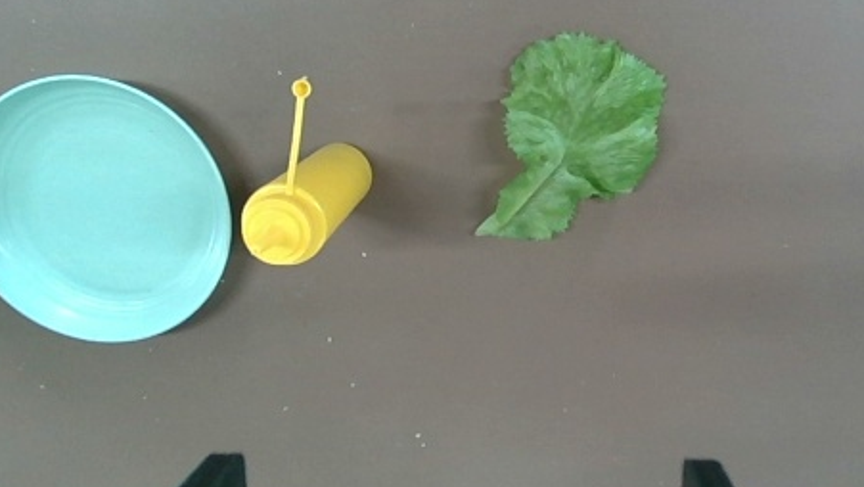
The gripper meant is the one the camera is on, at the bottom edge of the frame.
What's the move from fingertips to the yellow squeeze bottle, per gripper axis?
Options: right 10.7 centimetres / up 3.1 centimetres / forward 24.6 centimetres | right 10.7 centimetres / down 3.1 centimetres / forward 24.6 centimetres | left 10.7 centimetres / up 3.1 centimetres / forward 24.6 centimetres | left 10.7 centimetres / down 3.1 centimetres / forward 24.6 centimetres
left 10.7 centimetres / up 3.1 centimetres / forward 24.6 centimetres

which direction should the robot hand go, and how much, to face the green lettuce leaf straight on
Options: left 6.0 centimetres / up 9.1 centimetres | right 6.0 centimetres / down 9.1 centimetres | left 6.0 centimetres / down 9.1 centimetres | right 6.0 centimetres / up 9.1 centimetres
right 6.0 centimetres / up 9.1 centimetres

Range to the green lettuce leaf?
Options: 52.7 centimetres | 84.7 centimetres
52.7 centimetres

